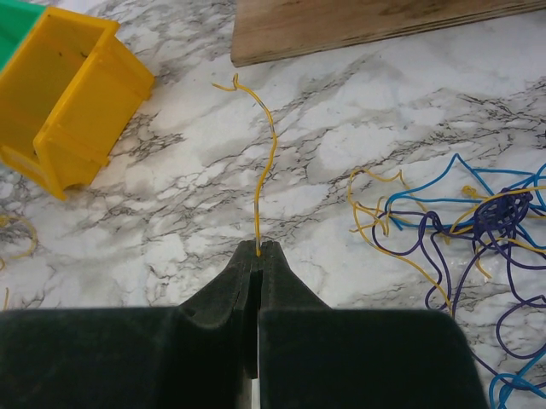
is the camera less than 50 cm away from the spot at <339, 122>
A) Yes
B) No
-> A)
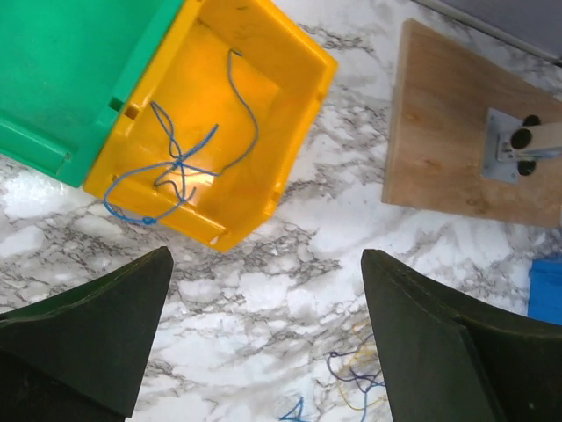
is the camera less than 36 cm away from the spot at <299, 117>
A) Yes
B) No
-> A)
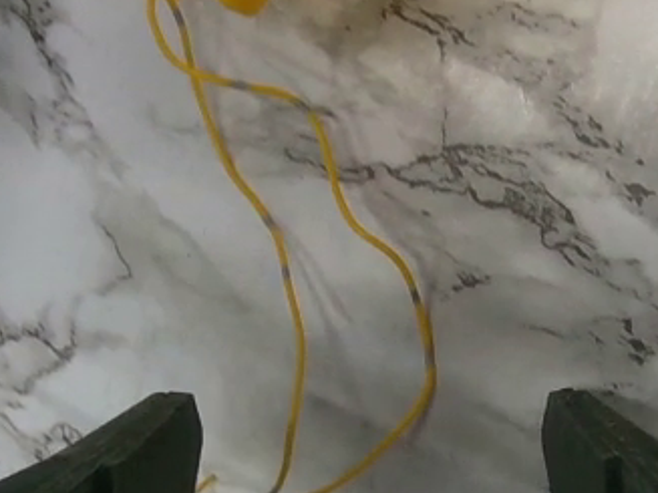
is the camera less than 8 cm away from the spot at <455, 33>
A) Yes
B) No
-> B)
